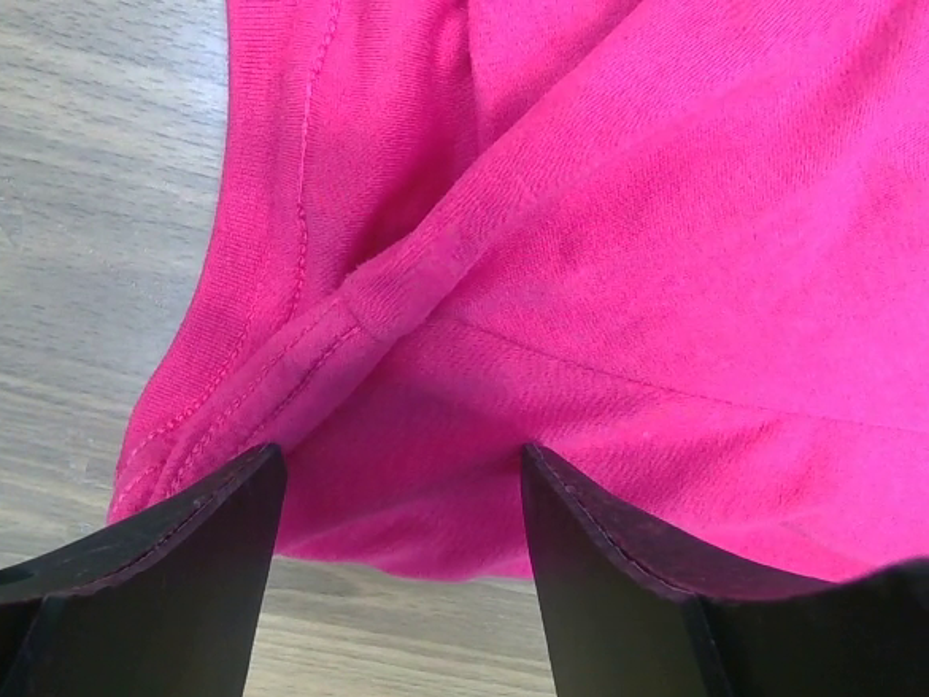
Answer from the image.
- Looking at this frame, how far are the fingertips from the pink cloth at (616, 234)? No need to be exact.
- approximately 3 inches
